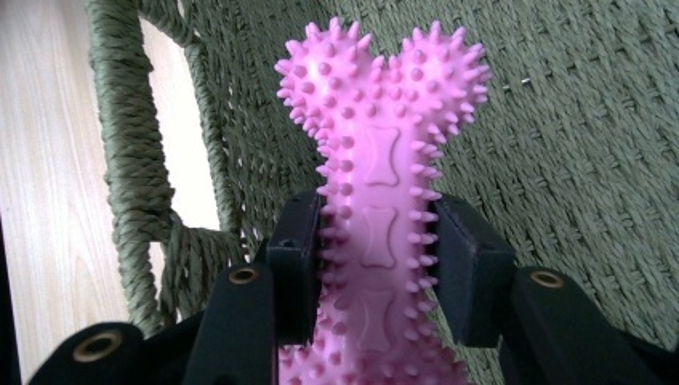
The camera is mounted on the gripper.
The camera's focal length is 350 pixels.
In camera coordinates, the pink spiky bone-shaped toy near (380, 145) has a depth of seven centimetres.
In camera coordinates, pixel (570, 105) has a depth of seventeen centimetres.
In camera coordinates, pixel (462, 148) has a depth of eighteen centimetres.
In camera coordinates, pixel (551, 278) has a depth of six centimetres.
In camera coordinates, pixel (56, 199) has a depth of twenty-six centimetres.
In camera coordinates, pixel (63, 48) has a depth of twenty-eight centimetres.
